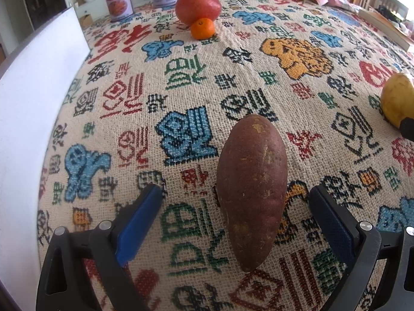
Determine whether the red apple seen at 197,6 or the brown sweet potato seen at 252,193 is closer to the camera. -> The brown sweet potato, it seems.
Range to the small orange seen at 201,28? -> It's about 21.2 cm away.
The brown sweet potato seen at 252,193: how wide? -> 3.6 cm wide.
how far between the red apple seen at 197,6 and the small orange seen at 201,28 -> 3.7 cm
